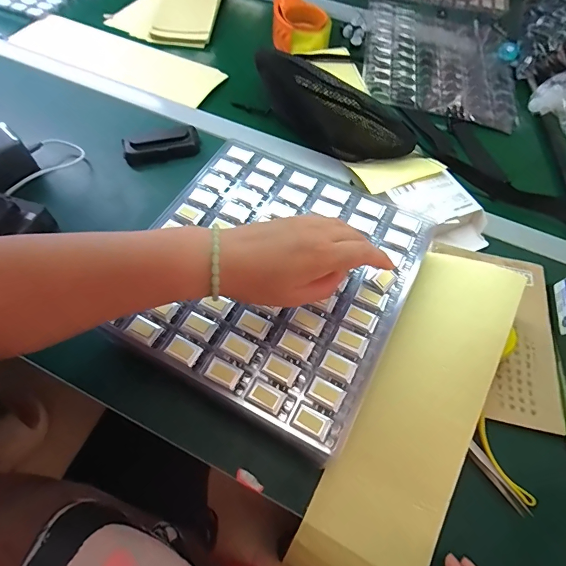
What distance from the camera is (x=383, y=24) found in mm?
712

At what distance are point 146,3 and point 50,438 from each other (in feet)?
3.447

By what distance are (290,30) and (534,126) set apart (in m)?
0.442

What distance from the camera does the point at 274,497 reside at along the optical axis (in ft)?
1.170

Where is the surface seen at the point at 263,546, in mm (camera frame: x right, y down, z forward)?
(-45, 620, 901)

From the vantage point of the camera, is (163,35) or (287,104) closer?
(287,104)

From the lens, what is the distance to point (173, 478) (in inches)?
22.13

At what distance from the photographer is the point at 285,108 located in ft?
1.943

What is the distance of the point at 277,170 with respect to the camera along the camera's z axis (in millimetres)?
455

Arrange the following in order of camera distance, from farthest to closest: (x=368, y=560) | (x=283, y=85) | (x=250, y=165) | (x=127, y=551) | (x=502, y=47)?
(x=502, y=47) → (x=283, y=85) → (x=250, y=165) → (x=368, y=560) → (x=127, y=551)

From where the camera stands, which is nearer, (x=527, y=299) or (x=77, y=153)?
(x=527, y=299)

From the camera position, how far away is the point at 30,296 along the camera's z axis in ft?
0.926

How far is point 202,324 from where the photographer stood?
0.355 metres

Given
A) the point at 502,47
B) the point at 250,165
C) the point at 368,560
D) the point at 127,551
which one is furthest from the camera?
the point at 502,47

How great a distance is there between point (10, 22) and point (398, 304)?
948mm

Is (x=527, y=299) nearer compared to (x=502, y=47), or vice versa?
(x=527, y=299)

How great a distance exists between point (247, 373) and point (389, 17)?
2.351ft

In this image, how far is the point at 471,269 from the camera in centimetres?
40.9

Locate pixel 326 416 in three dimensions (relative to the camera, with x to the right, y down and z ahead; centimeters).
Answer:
(3.6, 11.0, 31.5)

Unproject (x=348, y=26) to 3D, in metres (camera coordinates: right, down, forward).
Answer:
(0.127, -0.502, 0.750)

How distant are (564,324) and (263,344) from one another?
0.329 metres

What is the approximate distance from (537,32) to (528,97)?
118mm

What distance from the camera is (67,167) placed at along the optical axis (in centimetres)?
52.3
